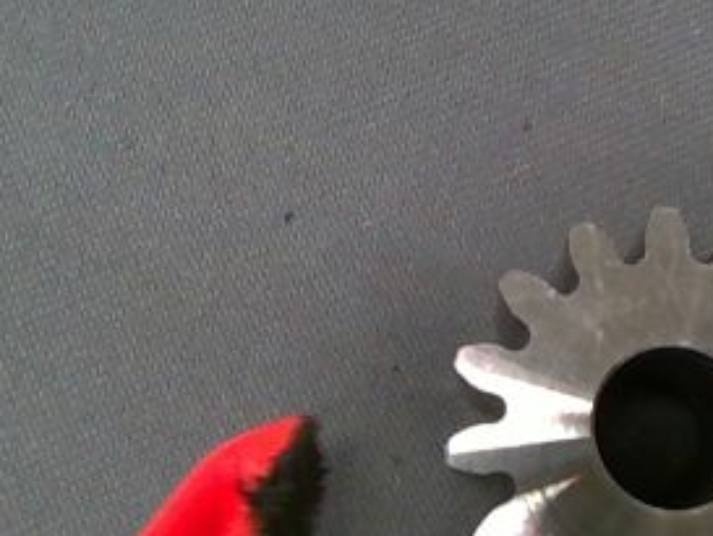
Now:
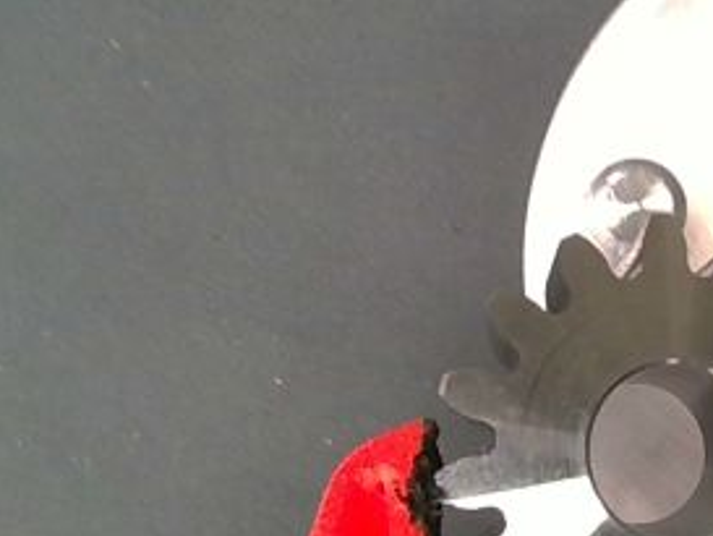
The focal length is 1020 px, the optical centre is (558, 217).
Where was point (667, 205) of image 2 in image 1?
out of view
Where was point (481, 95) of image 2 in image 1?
out of view
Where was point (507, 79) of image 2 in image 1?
out of view
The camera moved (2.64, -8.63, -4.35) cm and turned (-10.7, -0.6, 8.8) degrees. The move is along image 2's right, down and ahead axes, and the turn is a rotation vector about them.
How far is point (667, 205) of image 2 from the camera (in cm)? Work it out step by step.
In image 1: out of view, so can't triangulate
Depth ~ 13.9 cm
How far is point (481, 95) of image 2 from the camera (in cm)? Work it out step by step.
In image 1: out of view, so can't triangulate
Depth ~ 17.2 cm
